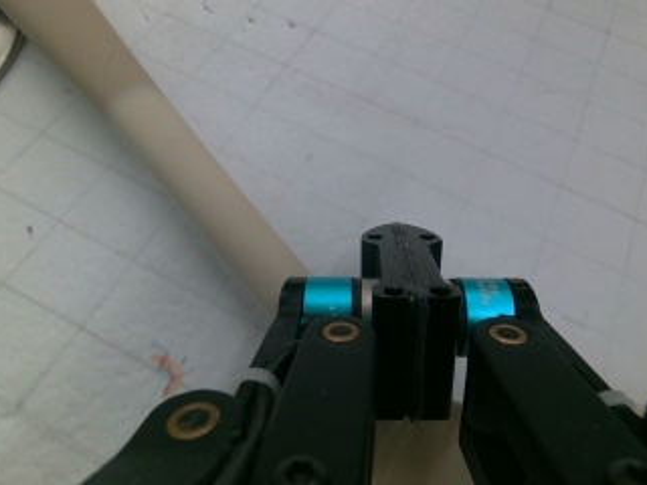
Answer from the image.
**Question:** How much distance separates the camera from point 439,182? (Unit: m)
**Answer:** ~0.129 m

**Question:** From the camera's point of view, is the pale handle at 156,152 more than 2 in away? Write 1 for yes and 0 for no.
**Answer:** 1

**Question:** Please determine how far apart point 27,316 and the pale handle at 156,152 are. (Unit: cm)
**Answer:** ~5.1 cm

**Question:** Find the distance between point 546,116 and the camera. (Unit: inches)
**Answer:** ~5.6 in

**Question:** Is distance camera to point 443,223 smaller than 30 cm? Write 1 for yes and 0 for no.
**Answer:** 1

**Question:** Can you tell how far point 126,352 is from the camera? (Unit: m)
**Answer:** ~0.106 m

